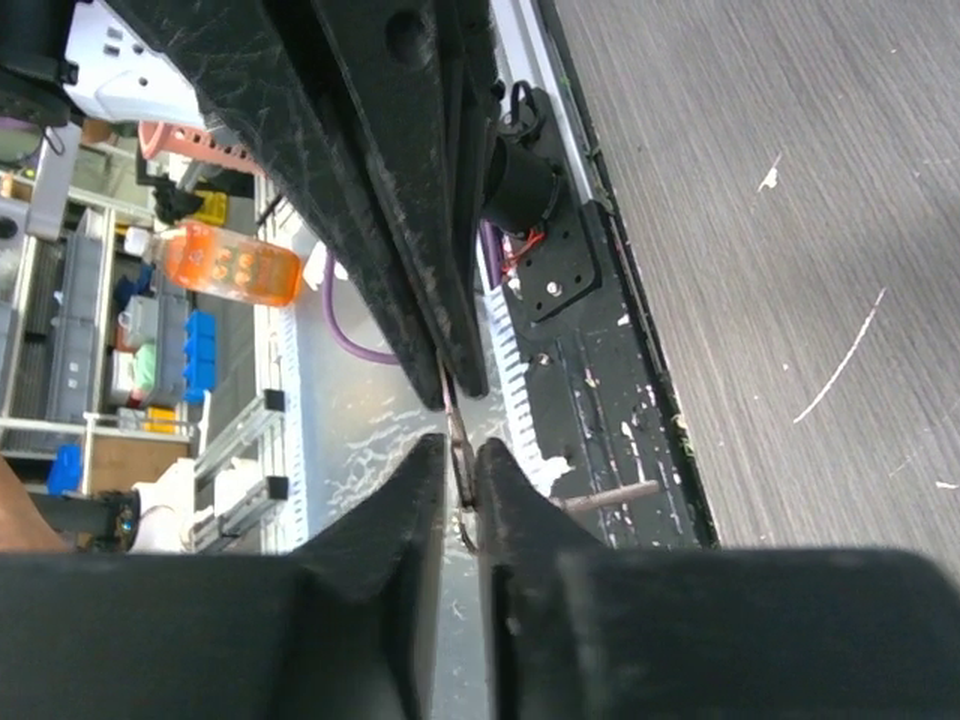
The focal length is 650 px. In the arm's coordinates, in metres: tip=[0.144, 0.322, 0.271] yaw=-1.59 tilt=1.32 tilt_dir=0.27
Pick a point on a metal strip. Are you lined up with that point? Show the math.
Metal strip: pixel (449, 404)
Where the gripper would land if lowered straight down: (860, 515)
Error right in the picture: about 0.001 m
Error up in the picture: about 0.009 m
Picture right, in the arm's axes = (cos(yaw), sin(yaw)) = (cos(-1.59), sin(-1.59)) = (-0.019, -1.000)
Picture up, in the arm's axes = (-sin(yaw), cos(yaw)) = (1.000, -0.019)
Move = error right * picture right + error up * picture up = 0.001 * (-0.019, -1.000) + 0.009 * (1.000, -0.019) = (0.009, -0.001) m
New position = tip + move = (0.144, 0.322) + (0.009, -0.001) = (0.153, 0.321) m
Length of the move = sqrt(0.009^2 + (-0.001)^2) = 0.009 m
Lined up (within 0.02 m)? 0.009 < 0.02, so yes
